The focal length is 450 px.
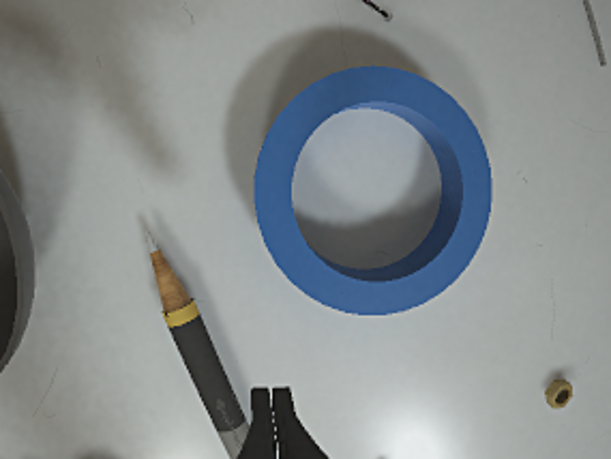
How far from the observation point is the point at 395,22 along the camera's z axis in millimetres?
200

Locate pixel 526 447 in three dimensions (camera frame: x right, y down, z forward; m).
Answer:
(0.149, 0.138, 0.248)

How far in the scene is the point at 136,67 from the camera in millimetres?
189

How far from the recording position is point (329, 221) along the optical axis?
0.691ft

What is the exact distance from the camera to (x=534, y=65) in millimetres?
212

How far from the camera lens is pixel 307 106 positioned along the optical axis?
178 mm

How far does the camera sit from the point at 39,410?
8.17 inches

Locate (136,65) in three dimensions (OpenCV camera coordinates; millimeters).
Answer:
(-76, -77, 189)

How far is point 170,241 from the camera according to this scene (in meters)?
0.203

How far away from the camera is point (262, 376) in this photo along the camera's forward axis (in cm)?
21.8
